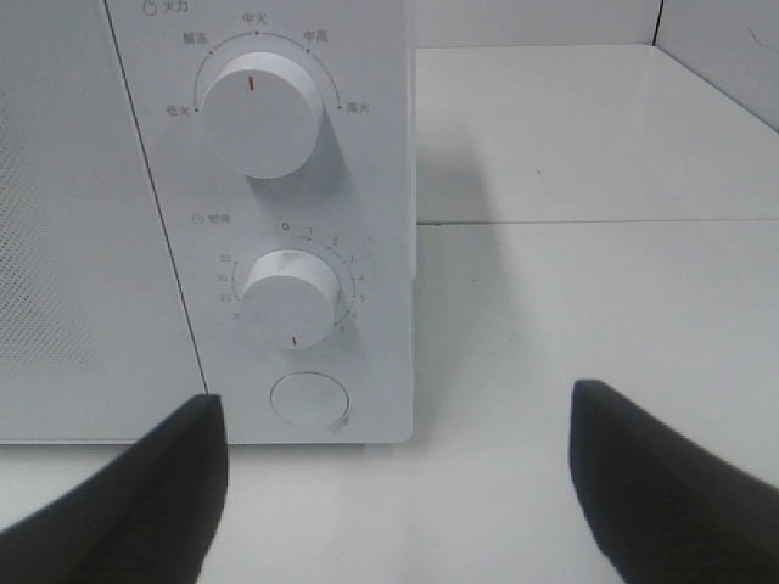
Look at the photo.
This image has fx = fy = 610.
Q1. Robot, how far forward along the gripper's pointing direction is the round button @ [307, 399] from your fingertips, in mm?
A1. About 137 millimetres

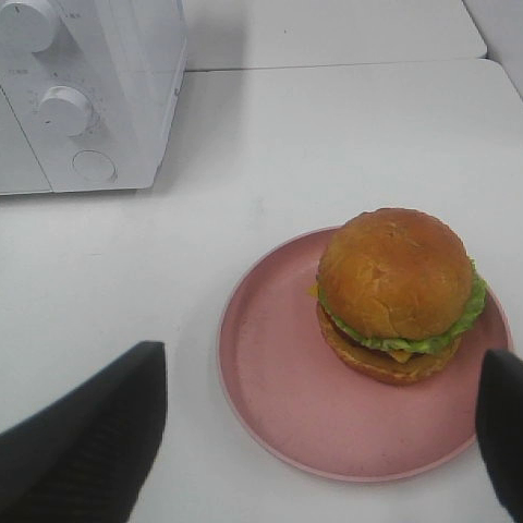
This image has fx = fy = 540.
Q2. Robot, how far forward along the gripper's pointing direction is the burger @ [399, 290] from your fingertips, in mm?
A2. About 180 millimetres

